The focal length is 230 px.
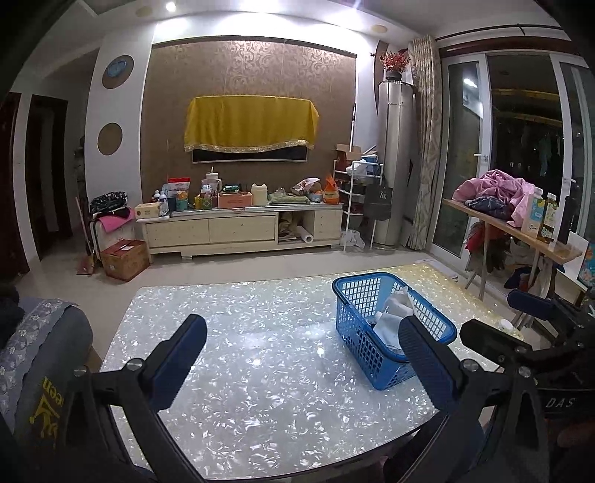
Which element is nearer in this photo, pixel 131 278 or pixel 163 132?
pixel 131 278

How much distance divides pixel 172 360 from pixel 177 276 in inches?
66.27

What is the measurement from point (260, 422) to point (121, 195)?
206.6cm

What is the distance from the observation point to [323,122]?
196.6 cm

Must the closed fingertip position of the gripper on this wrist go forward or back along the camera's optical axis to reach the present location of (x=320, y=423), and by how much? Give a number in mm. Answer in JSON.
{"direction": "forward", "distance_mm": 180}

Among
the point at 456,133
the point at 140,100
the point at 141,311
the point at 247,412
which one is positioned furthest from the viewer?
the point at 456,133

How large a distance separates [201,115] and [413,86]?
2.093 m

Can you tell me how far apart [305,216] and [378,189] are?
2.413 feet

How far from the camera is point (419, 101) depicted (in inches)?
68.26

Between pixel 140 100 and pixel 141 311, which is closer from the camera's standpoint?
pixel 141 311

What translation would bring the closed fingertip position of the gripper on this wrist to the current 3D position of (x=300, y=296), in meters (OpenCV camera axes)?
(-0.001, 0.110, 0.548)

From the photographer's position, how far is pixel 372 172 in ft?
6.207

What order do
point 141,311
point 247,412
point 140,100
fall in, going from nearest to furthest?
point 247,412 → point 141,311 → point 140,100

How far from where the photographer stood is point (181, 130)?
1.633 m

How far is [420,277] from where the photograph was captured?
31.61 inches

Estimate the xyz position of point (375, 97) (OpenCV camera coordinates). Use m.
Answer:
(0.801, -1.617, 1.951)

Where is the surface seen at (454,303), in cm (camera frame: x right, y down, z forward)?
(52.8, 18.8, 63.7)

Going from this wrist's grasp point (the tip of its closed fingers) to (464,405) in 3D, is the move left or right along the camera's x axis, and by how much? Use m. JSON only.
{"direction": "right", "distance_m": 0.052}

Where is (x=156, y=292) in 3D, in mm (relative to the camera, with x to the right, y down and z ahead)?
(-465, 140, 618)

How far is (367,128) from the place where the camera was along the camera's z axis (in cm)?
208.2

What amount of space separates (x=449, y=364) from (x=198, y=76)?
2346mm

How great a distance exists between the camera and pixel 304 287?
2.389 ft

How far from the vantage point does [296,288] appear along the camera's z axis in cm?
72.1

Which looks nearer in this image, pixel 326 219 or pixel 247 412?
pixel 247 412

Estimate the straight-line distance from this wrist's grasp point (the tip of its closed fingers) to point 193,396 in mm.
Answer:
378

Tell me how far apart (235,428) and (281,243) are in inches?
67.78

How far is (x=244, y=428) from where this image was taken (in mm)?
290
